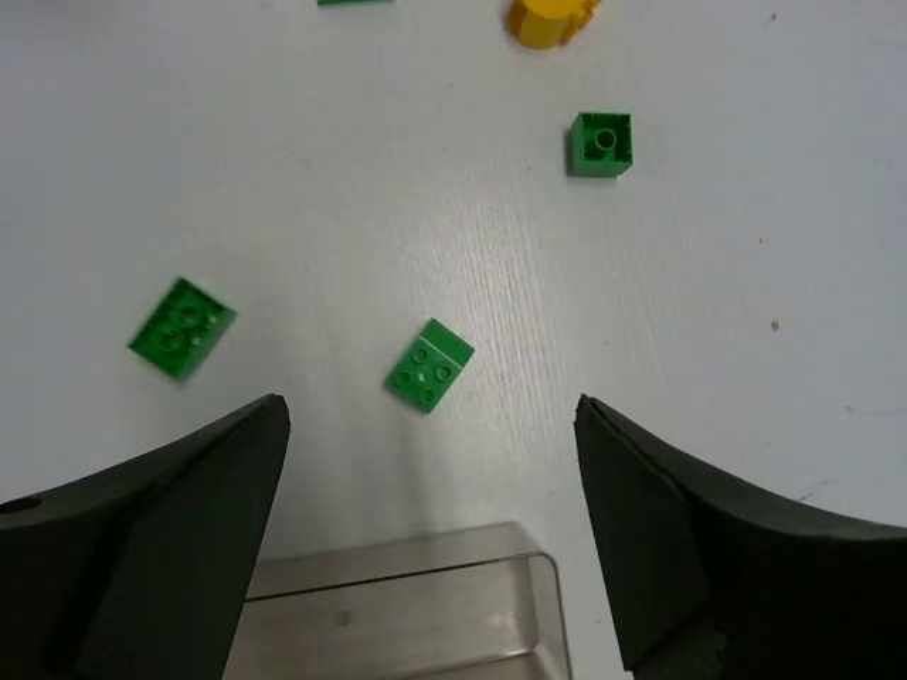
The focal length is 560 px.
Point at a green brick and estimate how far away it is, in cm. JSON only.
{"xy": [600, 152], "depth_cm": 32.7}
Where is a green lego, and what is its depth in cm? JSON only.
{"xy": [180, 332], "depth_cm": 30.0}
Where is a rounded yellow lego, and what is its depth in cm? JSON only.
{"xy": [543, 24], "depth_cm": 32.5}
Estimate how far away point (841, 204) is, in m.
0.36
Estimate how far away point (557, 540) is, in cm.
33.2
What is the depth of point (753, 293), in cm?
35.3
